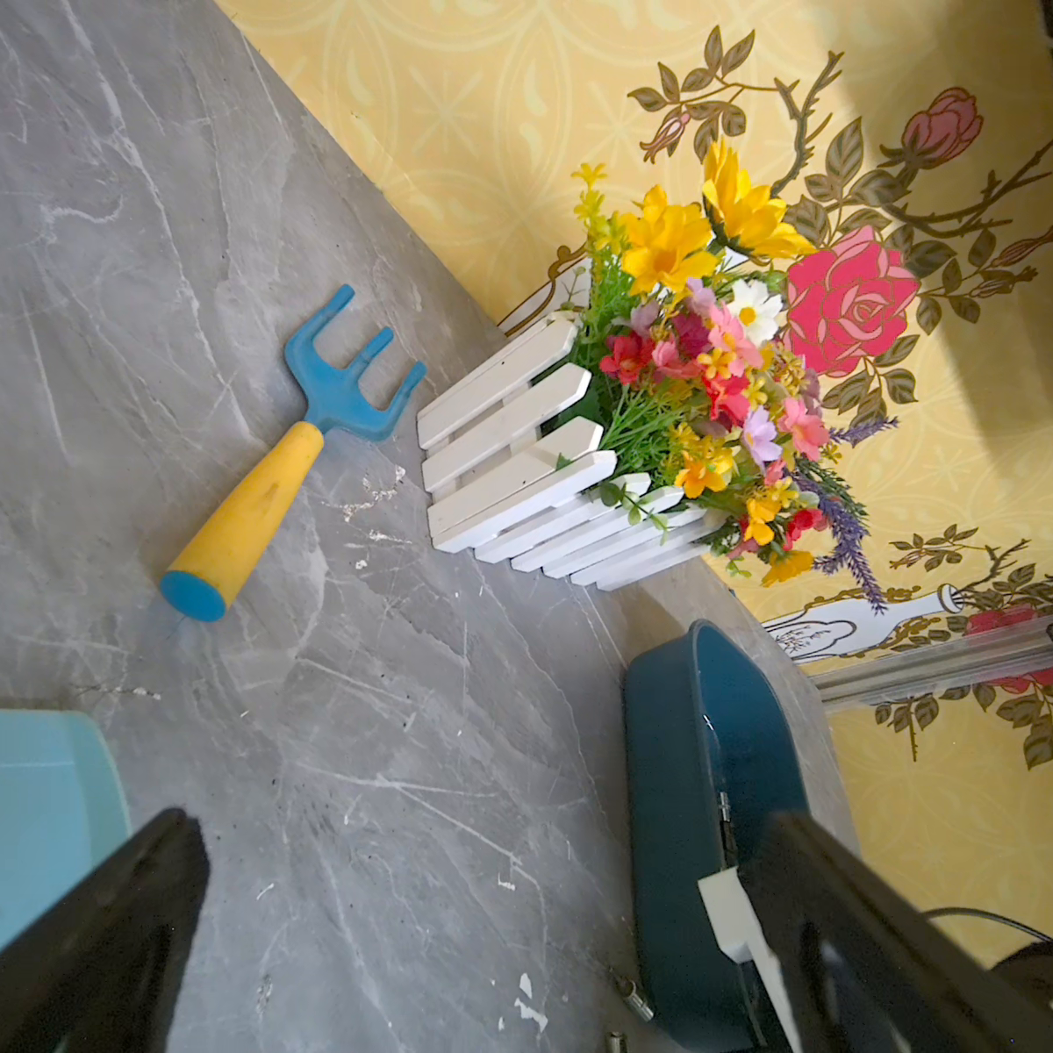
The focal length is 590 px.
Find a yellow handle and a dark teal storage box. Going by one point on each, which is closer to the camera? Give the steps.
Yellow handle: at (202, 583), depth ≈ 20.9 cm
Dark teal storage box: at (705, 1006), depth ≈ 29.9 cm
Comparison: 20.9 < 29.9
Closer: yellow handle
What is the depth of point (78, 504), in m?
0.210
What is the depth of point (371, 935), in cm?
23.0
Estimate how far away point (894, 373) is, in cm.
54.1
